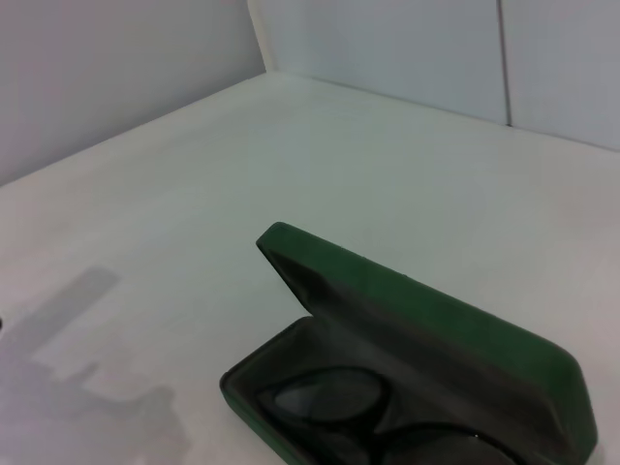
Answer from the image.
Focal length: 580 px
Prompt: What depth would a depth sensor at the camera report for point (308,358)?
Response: 288 mm from the camera.

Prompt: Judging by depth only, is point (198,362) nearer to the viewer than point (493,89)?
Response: yes

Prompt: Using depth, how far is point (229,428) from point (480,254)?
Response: About 171 mm.

